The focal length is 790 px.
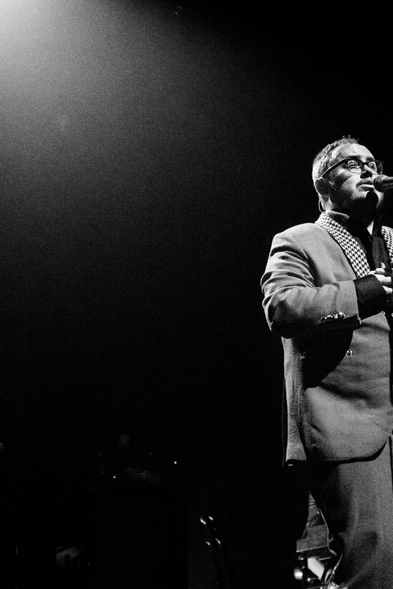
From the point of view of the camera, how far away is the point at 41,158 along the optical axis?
15.4 feet

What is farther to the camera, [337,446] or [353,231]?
[353,231]

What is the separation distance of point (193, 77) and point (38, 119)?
919mm

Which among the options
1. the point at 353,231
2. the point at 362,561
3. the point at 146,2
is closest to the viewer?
the point at 362,561

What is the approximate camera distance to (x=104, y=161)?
4743 mm

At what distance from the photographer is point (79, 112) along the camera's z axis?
458 centimetres

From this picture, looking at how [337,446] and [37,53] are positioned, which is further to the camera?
[37,53]

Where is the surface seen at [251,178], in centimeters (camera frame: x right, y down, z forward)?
(31, -65, 444)

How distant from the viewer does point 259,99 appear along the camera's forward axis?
4.29 meters

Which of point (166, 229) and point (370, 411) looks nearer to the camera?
point (370, 411)

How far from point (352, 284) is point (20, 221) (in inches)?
131

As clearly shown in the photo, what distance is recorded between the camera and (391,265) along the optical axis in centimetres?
217

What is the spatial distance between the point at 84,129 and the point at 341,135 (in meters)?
1.56

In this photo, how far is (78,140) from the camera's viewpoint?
4665 millimetres

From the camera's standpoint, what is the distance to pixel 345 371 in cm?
198

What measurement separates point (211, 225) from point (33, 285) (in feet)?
4.21

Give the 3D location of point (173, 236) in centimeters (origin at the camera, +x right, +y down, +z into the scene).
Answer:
(-14, -35, 482)

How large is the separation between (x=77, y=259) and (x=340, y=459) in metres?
3.43

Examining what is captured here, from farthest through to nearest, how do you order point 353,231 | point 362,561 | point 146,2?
point 146,2
point 353,231
point 362,561

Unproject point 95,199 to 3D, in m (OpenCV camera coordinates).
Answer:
(-0.62, -0.58, 4.84)

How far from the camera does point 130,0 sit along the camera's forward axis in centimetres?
437

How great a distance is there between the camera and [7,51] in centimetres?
440

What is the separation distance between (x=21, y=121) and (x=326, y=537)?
2.83 meters
